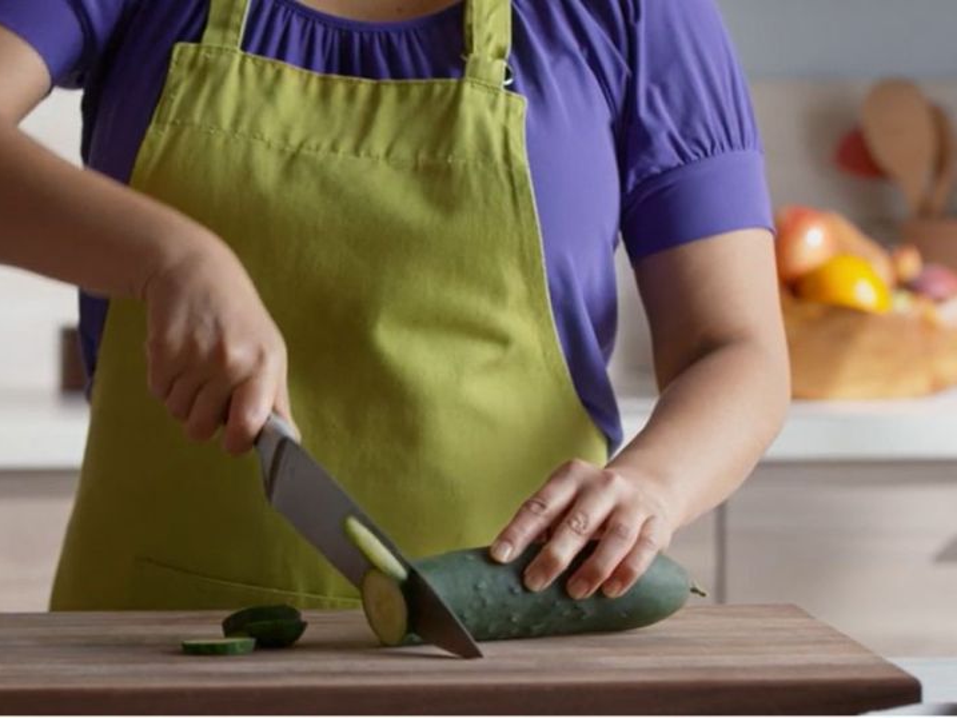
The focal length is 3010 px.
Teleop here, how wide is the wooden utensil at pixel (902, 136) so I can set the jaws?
0.2ft
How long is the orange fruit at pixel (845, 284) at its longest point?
0.3ft
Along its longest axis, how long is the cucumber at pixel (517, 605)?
0.6ft
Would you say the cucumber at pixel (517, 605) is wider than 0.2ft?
nope
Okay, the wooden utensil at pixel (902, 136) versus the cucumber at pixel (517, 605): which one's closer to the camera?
the cucumber
